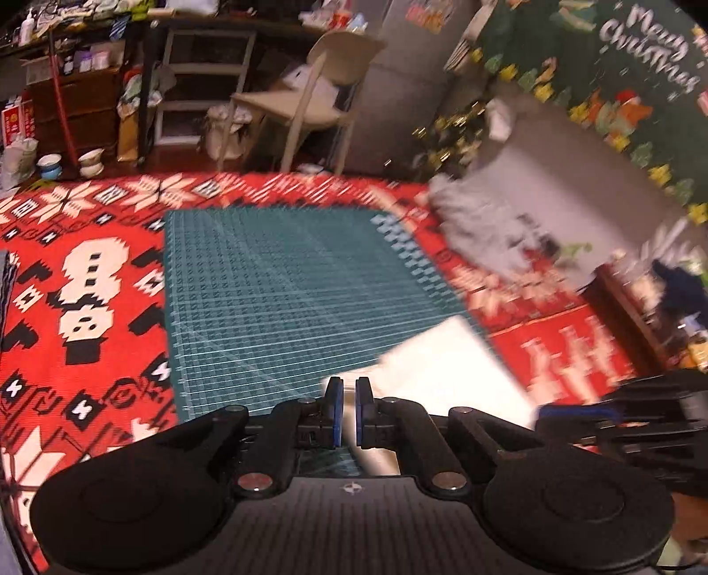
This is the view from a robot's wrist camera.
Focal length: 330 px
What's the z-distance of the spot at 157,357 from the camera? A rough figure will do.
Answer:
20 cm
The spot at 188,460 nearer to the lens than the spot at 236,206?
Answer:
yes
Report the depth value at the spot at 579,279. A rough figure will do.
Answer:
107 cm
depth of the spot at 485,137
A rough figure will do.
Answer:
134 cm
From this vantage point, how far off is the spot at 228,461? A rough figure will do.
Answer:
7 cm
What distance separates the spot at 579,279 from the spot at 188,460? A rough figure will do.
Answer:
138 cm
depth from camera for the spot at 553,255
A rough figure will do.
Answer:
118 cm
